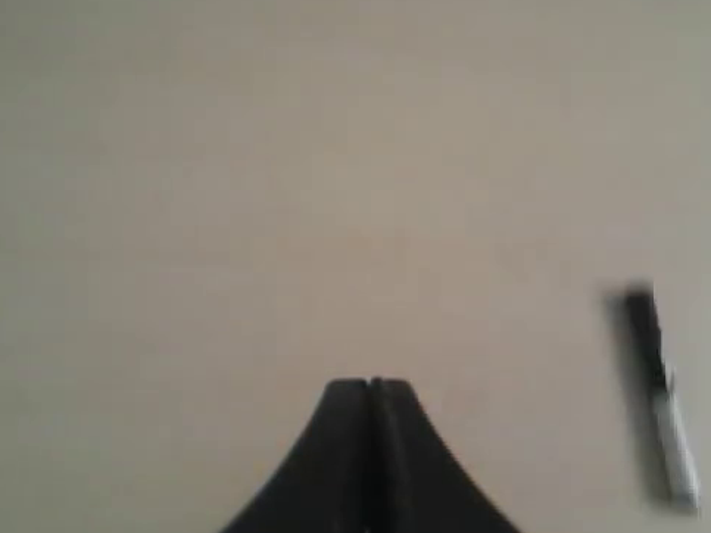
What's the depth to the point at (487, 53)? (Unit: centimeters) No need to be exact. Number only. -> 50
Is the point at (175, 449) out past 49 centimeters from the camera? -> no
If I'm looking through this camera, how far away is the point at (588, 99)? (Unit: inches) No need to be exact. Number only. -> 20
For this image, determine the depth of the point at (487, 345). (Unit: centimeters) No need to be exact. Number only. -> 43
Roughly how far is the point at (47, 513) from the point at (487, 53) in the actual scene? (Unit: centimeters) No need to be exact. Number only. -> 39
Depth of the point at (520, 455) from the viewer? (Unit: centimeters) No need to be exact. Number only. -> 41
